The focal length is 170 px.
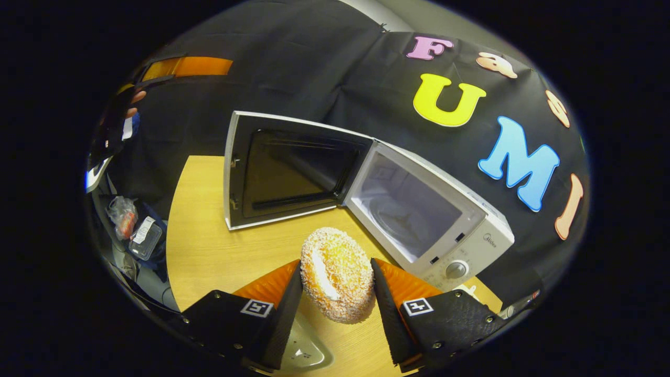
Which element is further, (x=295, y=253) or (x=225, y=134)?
(x=225, y=134)

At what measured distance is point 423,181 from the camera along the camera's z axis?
300 mm

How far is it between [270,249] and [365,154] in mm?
332

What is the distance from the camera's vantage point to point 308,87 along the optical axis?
96.9 centimetres

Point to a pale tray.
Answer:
(301, 348)

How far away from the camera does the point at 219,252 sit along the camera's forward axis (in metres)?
0.217

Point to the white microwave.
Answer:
(424, 220)

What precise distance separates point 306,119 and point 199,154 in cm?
77.2

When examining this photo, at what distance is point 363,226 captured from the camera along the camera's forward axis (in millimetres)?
445

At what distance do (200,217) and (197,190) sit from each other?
3.96 inches

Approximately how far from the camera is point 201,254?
0.635ft

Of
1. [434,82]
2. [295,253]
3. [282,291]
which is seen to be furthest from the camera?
[434,82]

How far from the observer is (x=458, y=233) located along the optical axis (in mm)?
223

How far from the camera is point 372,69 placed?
2.515ft

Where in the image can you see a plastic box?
(146, 240)

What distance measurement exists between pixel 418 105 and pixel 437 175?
598 millimetres

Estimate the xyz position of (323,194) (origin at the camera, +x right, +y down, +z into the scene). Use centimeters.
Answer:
(-2.9, 1.6, 41.3)

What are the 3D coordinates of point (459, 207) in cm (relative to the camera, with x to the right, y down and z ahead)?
(21.5, 3.5, 22.8)

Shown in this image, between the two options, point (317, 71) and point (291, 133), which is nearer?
point (291, 133)

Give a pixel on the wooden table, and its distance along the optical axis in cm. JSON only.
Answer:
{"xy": [209, 251], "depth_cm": 20.8}

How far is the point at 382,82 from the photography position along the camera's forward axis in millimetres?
745

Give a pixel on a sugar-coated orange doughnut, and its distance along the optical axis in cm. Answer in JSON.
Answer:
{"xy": [336, 278], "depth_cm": 10.5}
